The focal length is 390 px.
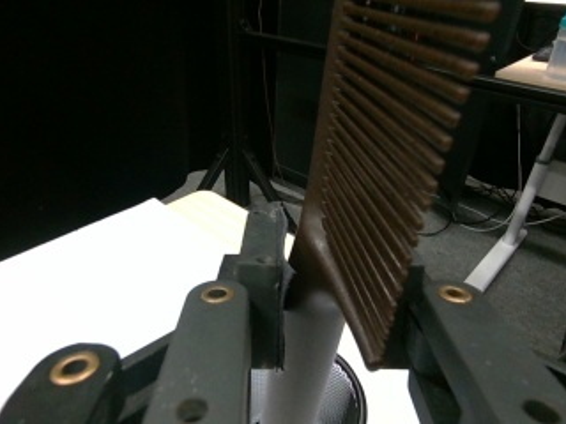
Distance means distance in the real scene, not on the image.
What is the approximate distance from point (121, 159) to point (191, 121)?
13.64 inches

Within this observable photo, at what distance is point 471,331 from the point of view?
62mm

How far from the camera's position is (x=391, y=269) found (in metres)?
0.067

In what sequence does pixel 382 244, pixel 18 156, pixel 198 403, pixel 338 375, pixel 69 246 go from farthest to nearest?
pixel 18 156
pixel 69 246
pixel 338 375
pixel 382 244
pixel 198 403

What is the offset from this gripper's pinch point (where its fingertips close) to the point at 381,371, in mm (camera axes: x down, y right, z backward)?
(139, 80, -235)

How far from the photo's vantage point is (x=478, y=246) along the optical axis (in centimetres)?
156.4

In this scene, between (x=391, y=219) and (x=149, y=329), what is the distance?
369 millimetres

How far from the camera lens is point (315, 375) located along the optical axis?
0.115m

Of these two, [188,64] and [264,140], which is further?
[264,140]

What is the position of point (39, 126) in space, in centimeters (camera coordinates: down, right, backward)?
(-22.7, -64.2, -100.8)

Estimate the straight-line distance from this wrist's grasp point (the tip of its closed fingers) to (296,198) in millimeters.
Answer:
1650

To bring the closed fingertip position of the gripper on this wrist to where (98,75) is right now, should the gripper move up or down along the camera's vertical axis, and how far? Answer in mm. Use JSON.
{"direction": "up", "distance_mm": 399}

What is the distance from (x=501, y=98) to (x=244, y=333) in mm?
946

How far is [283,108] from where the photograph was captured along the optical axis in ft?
5.495

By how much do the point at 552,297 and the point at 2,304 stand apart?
1562mm

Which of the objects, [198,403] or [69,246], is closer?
[198,403]

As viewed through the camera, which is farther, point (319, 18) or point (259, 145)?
point (259, 145)

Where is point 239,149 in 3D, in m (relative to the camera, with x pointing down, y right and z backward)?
(-0.254, -0.174, -1.556)

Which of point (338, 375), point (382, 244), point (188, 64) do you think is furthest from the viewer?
point (188, 64)

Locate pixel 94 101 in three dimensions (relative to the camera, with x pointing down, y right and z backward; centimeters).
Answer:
(-32.1, -54.6, -110.9)

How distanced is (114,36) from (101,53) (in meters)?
0.065

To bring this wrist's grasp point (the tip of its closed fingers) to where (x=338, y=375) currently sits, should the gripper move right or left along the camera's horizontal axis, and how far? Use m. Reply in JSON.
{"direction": "right", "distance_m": 0.027}

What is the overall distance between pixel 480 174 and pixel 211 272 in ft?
5.322

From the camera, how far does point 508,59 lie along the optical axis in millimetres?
1271

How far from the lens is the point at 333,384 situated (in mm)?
243

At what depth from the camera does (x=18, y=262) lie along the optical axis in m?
0.456

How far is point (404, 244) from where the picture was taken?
0.064 meters
